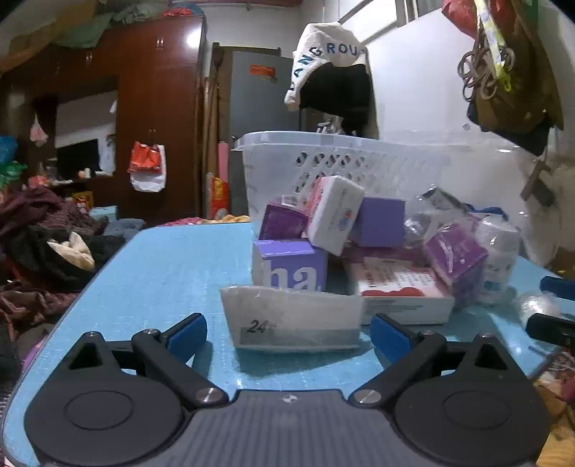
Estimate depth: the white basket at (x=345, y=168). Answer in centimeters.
about 27.4 cm

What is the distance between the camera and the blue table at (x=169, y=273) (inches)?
about 9.5 in

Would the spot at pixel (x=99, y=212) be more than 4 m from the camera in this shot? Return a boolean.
false

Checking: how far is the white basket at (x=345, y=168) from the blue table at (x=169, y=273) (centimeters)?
about 21.2 cm

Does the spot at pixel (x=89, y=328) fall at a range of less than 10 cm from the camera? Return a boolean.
false

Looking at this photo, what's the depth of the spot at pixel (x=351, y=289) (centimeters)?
about 18.9 cm

